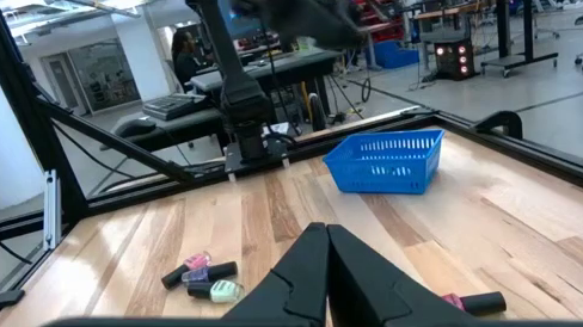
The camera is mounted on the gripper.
Input: Depth check: which is nearer the camera, the spot at (565, 78) or the spot at (374, 191)?
Output: The spot at (374, 191).
Input: Depth check: which is nearer the camera, the spot at (133, 47) or the spot at (111, 277)?
Output: The spot at (111, 277).
Input: Depth check: which is nearer the camera, the spot at (83, 227) or the spot at (510, 22)?
Output: The spot at (83, 227).
Input: Give me the depth of the spot at (63, 176).
Output: 28.1 inches.
